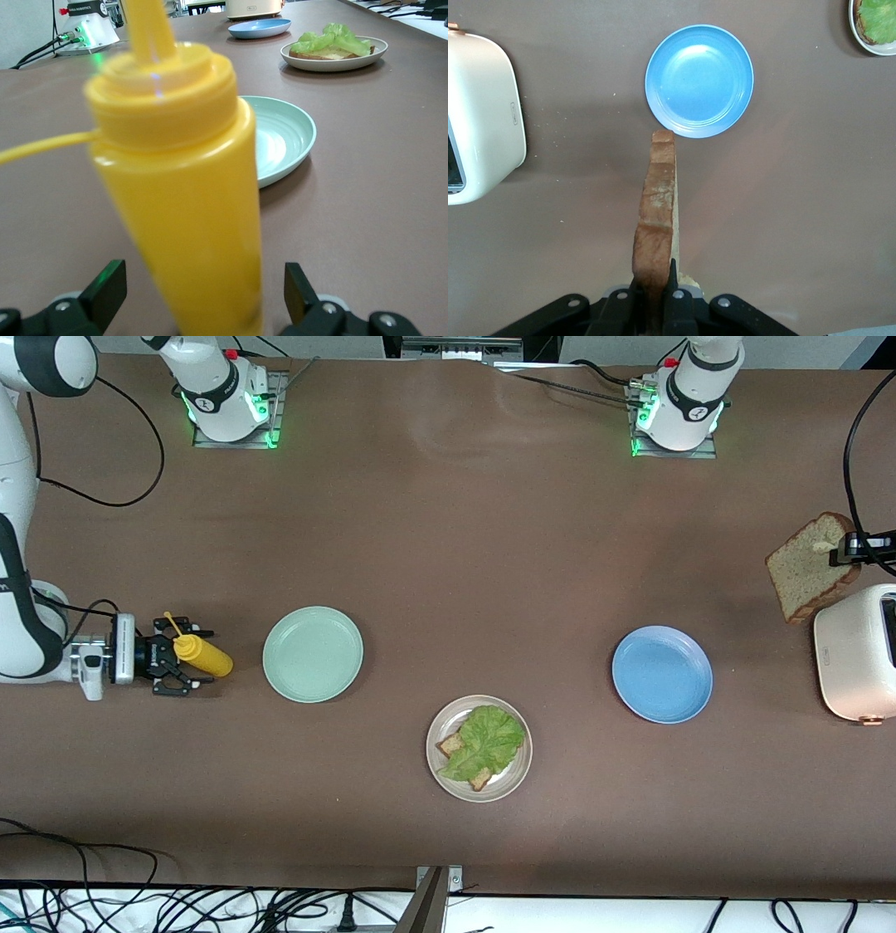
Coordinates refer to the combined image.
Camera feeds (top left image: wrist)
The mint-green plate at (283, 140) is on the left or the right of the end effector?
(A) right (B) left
A
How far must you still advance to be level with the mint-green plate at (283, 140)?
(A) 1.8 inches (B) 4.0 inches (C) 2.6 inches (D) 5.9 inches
D
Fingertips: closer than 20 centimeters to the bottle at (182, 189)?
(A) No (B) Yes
B
